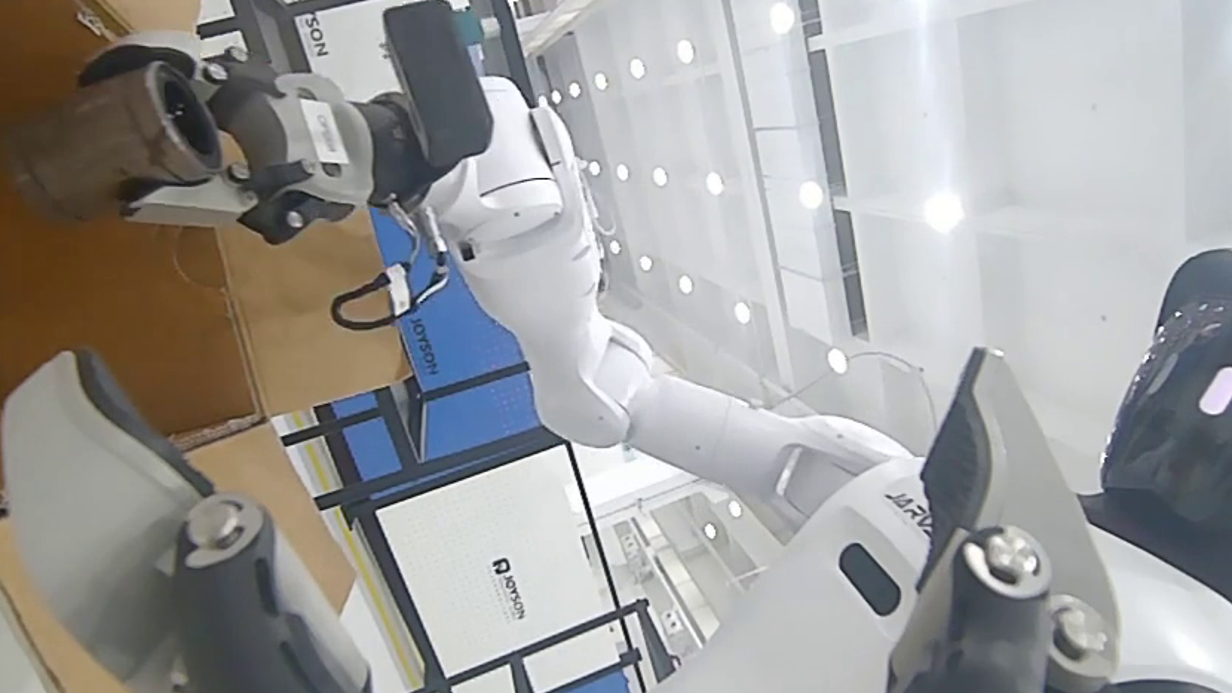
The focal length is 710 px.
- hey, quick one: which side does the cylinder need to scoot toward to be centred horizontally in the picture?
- Right
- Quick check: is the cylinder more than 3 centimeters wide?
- Yes
